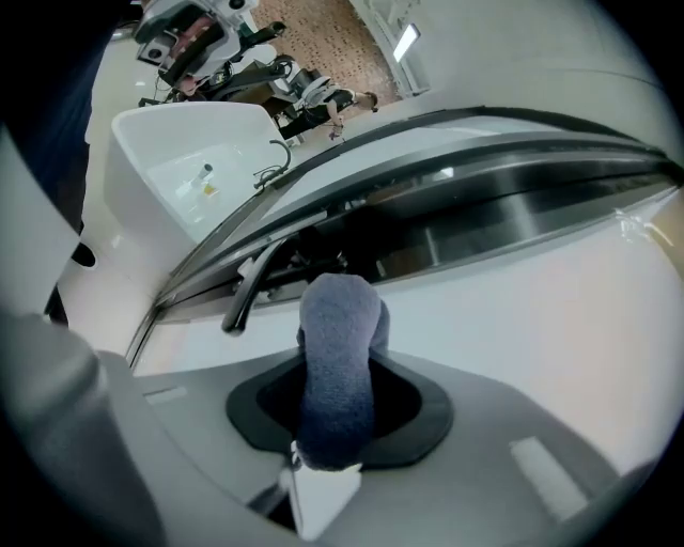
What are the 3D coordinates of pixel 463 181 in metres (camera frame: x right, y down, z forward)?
(0.123, -0.089, 0.130)

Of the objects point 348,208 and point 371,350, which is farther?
point 348,208

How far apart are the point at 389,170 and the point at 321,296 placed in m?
0.18

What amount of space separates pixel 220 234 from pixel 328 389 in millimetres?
1316

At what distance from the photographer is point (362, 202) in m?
0.17

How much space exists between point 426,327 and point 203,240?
847 mm

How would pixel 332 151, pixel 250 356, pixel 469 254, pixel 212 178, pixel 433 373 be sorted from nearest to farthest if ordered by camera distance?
1. pixel 433 373
2. pixel 469 254
3. pixel 250 356
4. pixel 212 178
5. pixel 332 151

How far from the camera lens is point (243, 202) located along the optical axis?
0.83 m

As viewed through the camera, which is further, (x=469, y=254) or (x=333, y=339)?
(x=469, y=254)

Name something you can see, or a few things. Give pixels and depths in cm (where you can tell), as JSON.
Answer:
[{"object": "cloth", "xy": [340, 364], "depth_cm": 7.4}, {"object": "handle", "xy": [248, 287]}]

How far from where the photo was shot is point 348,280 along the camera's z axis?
0.323 ft

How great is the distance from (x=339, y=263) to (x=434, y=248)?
93mm

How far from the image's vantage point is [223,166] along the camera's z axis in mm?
1068

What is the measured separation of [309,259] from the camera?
7.37 inches

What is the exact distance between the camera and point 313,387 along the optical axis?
0.232 ft

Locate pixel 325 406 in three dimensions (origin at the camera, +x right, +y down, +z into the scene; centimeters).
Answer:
(-0.8, 6.8, 6.5)

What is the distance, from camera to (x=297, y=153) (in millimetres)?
2444

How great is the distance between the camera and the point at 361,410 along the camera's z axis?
0.06m
